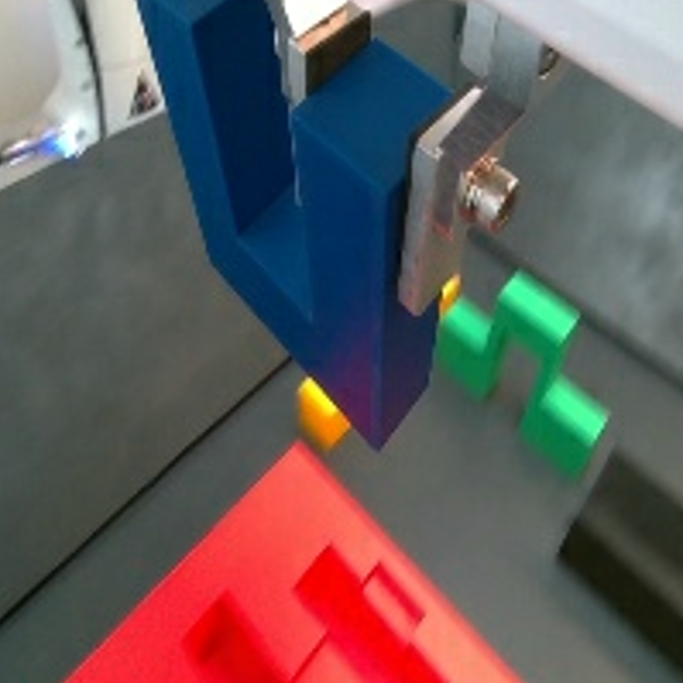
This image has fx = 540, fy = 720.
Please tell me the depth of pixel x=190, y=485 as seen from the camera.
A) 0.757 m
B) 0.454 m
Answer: B
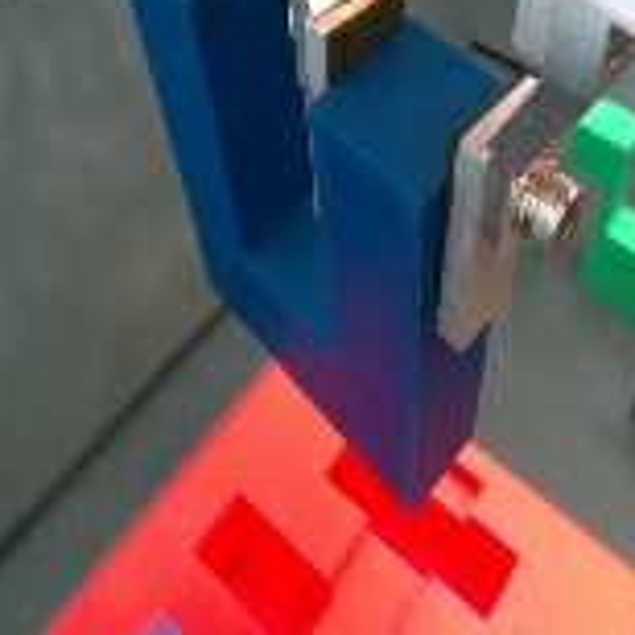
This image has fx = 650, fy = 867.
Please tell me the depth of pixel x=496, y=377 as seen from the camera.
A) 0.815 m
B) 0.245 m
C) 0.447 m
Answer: C
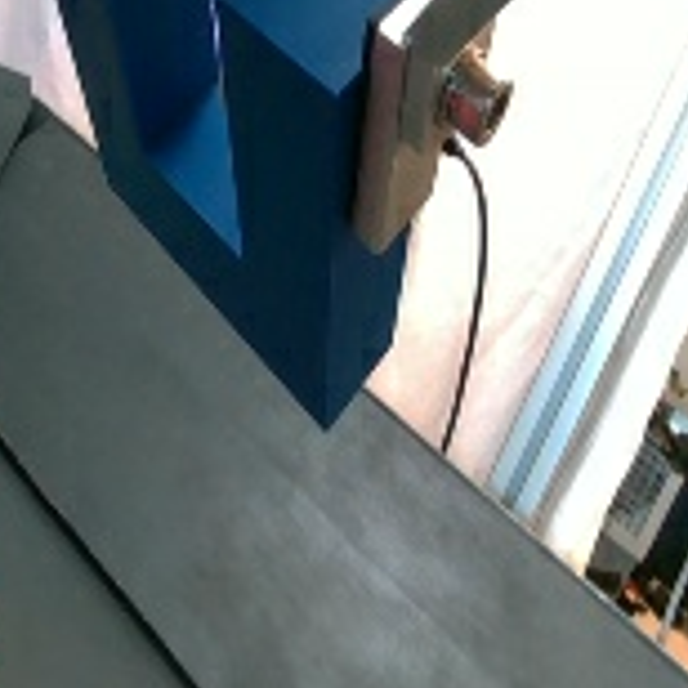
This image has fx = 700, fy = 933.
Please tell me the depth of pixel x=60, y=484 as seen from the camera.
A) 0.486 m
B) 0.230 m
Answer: A
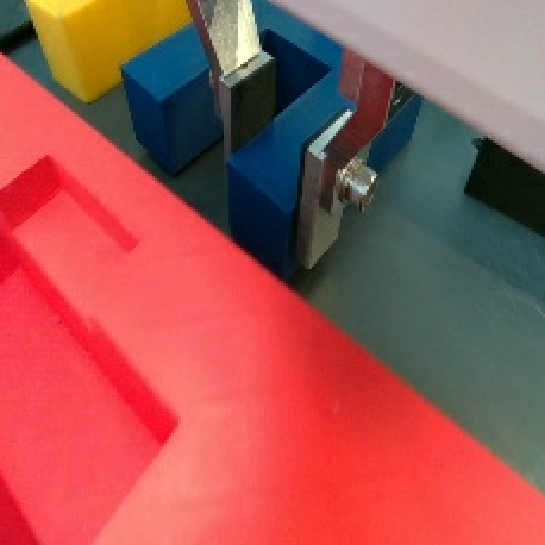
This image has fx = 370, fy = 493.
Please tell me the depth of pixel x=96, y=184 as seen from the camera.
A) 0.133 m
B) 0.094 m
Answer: B
